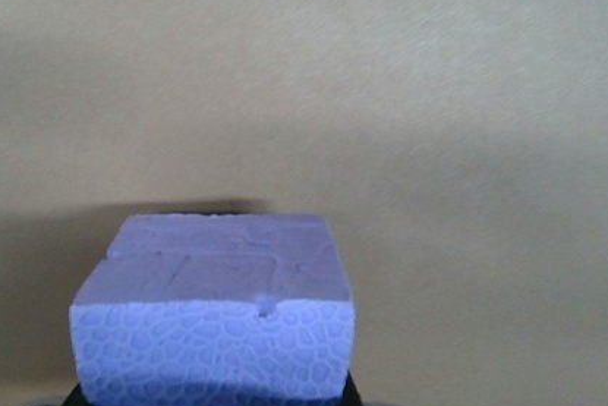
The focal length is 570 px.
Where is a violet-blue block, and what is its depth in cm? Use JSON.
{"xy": [214, 321], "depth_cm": 11.7}
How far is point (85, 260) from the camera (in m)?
0.188
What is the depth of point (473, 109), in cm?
20.3
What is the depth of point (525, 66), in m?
0.203
